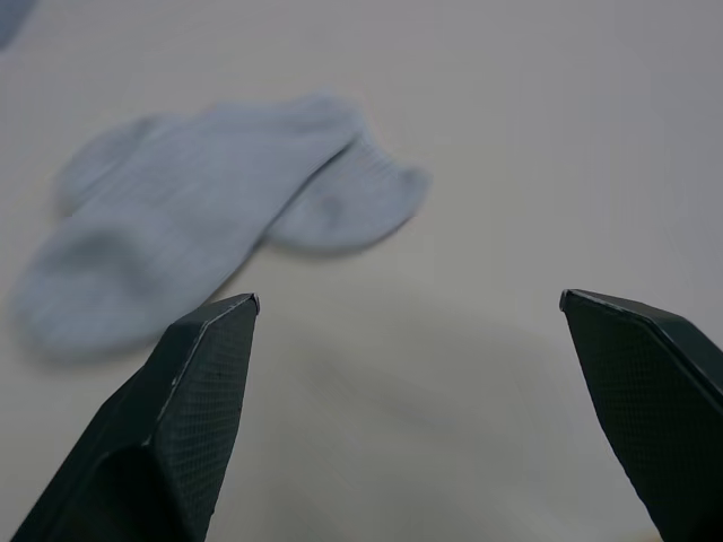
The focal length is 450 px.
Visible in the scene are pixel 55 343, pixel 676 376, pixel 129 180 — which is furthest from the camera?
pixel 129 180

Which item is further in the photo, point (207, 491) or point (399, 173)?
point (399, 173)

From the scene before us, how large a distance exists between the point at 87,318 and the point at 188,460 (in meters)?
0.144

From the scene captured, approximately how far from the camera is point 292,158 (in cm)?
24.0

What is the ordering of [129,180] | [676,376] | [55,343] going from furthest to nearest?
[129,180]
[55,343]
[676,376]

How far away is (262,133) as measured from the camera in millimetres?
258

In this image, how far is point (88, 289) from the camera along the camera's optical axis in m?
0.188

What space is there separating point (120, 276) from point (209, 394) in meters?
0.144

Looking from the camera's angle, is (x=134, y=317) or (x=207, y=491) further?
(x=134, y=317)

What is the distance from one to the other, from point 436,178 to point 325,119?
0.085m

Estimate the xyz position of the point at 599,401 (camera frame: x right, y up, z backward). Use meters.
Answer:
(0.046, -0.025, -0.084)

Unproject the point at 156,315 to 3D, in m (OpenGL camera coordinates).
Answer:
(-0.081, -0.018, -0.175)

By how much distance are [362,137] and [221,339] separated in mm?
192

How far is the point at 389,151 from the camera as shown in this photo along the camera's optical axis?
9.47 inches

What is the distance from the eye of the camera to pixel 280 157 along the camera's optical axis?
24.1 cm

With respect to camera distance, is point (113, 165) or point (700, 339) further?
point (113, 165)

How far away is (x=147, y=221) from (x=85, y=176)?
0.068 m

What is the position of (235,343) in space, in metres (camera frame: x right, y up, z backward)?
(-0.024, -0.014, -0.086)

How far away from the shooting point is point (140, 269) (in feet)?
0.627

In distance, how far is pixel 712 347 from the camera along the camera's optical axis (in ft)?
0.214

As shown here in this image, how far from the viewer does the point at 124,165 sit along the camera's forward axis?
0.810 ft

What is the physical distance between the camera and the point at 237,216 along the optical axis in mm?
211
